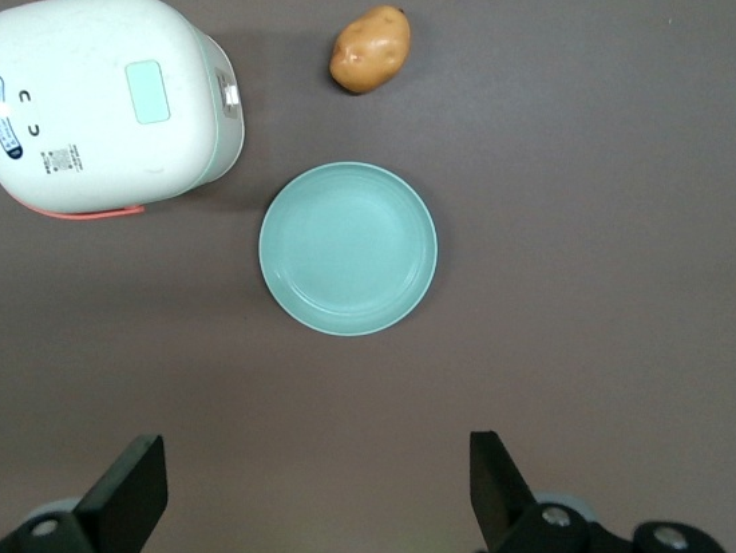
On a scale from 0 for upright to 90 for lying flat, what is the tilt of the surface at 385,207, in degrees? 81
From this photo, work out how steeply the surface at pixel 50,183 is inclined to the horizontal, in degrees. 19
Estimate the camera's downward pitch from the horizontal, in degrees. 75
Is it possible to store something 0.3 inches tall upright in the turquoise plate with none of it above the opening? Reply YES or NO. YES.
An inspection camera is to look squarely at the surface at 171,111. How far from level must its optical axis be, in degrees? 72
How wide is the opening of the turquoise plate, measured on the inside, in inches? 7.3
